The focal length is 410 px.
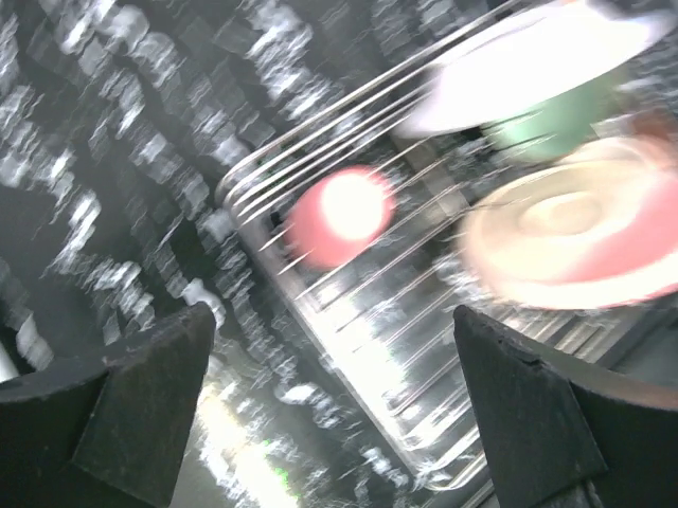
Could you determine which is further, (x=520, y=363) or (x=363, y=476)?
(x=363, y=476)

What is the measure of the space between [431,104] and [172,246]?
0.911 feet

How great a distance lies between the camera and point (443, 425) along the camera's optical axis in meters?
0.447

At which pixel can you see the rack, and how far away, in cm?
[351, 316], 43.9 cm

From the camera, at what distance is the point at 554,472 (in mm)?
83

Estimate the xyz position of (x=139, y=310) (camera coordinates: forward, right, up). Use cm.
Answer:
(39.4, -19.3, -5.1)

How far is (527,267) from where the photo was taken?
338 mm

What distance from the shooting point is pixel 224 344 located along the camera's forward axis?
40.7cm

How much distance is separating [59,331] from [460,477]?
42.9 cm

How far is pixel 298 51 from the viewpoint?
1.526 ft

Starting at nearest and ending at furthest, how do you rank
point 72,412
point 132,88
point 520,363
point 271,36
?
1. point 72,412
2. point 520,363
3. point 132,88
4. point 271,36

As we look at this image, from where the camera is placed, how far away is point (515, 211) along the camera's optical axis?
40.4cm

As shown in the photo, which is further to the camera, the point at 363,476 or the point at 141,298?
the point at 363,476

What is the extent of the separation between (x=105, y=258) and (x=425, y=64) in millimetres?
419

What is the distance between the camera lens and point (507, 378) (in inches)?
4.14

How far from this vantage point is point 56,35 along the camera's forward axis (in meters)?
0.410

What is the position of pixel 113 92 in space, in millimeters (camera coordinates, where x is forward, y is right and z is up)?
(415, -230, 168)

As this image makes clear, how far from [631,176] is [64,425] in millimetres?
447
